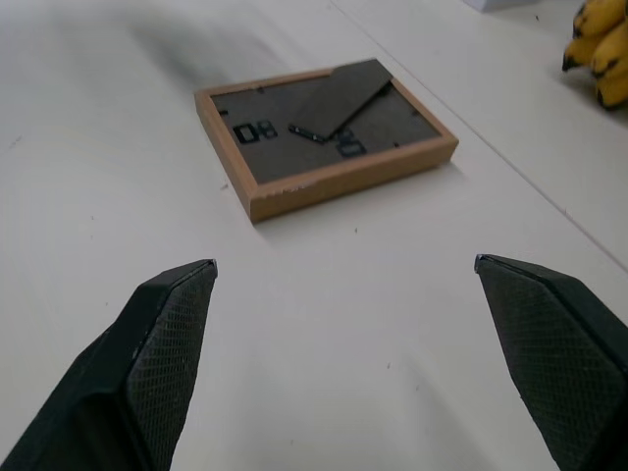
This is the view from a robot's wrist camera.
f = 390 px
Q: Which of point (288, 447) and point (600, 32) is at the greater distance from the camera?
A: point (600, 32)
Q: What's the camera's distance to point (555, 278) (centimetres)?
A: 7.6 cm
Q: In this image, is point (563, 236) over 10 cm away from the camera? Return a boolean.
A: true
